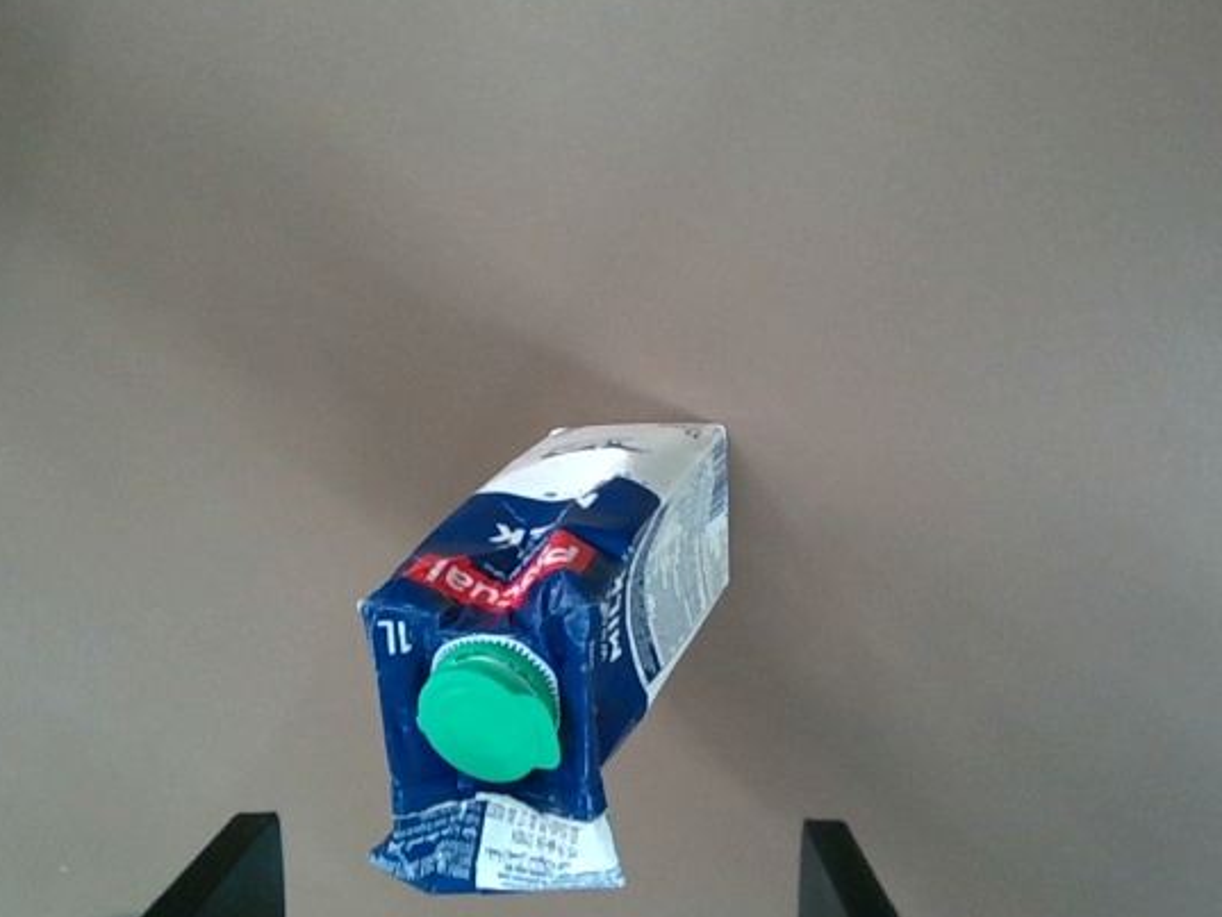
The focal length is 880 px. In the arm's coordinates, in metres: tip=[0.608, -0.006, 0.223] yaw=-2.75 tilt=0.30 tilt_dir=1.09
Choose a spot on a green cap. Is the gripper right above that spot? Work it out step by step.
Green cap: pixel (490, 697)
Spot straight below the gripper: (591, 748)
Error right in the picture ≈ -0.021 m
Error up in the picture ≈ 0.013 m
Picture right, in the arm's axes = (cos(yaw), sin(yaw)) = (cos(-2.75), sin(-2.75)) = (-0.924, -0.382)
Picture up, in the arm's axes = (-sin(yaw), cos(yaw)) = (0.382, -0.924)
Move = error right × picture right + error up × picture up = -0.021 × (-0.924, -0.382) + 0.013 × (0.382, -0.924) = (0.024, -0.004) m
New position = tip + move = (0.608, -0.006) + (0.024, -0.004) = (0.632, -0.010) m
Distance to move = √(0.024² + (-0.004)²) = 0.024 m
Lined up (within 0.02 m)? 0.024 ≥ 0.02, so no
